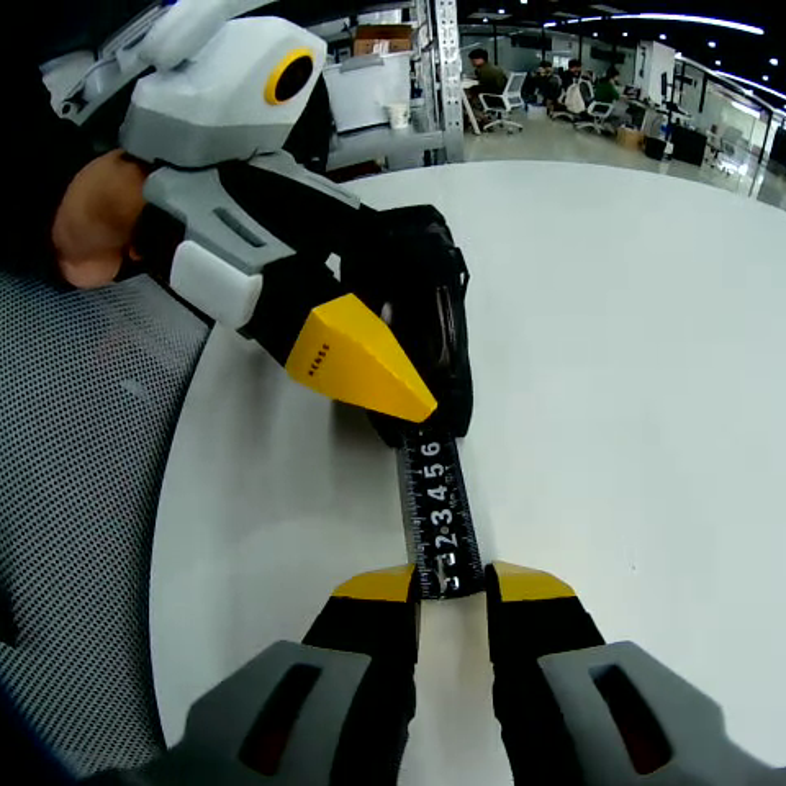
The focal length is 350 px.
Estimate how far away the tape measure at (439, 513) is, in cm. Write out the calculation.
Actual size ≈ 2.3 cm
Edges: (405, 520), (469, 507)
Apparent size = sqrt((469 - 405)^2 + (520 - 507)^2) = 65 px
Distance from the camera = focal length * actual size / apparent size = 350 * 2.3 / 65 = 12.4 cm
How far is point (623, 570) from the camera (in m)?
0.117
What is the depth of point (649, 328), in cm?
19.4
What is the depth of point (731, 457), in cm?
13.8
